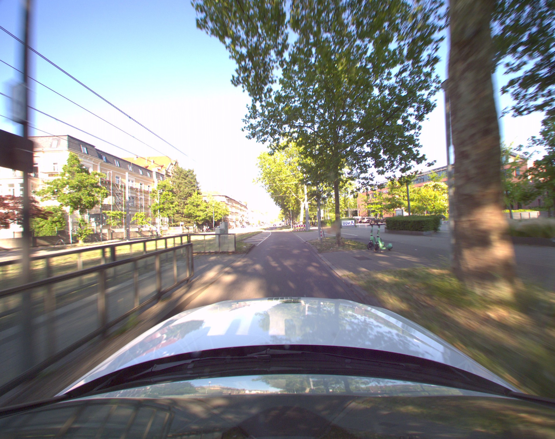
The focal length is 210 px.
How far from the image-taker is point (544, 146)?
488 inches

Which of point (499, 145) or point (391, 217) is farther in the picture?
point (391, 217)

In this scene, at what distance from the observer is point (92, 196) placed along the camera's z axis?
2442cm

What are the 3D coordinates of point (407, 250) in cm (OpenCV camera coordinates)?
(515, 129, 850)

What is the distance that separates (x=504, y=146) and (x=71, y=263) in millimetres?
14342

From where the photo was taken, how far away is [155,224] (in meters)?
59.0

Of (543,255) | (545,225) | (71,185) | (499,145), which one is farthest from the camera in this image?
(71,185)

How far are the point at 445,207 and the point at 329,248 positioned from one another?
35.6m

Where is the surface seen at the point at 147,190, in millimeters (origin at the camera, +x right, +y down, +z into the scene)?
(-35628, -7201, 55270)

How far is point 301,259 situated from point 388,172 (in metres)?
7.18

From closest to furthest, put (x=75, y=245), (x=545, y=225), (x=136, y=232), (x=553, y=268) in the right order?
(x=553, y=268) → (x=545, y=225) → (x=75, y=245) → (x=136, y=232)

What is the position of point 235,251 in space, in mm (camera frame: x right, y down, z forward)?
(-2149, 1528, 9676)

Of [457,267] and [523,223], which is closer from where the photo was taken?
[457,267]

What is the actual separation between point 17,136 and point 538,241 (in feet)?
44.6

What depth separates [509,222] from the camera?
8769 mm

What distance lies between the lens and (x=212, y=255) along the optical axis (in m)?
9.18

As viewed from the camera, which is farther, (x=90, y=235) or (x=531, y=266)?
(x=90, y=235)

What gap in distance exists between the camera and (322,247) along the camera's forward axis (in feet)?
34.4

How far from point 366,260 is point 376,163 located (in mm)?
5270

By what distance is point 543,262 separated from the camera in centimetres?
526

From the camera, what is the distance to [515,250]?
6999mm

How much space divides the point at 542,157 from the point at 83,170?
40802mm

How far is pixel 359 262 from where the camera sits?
686cm
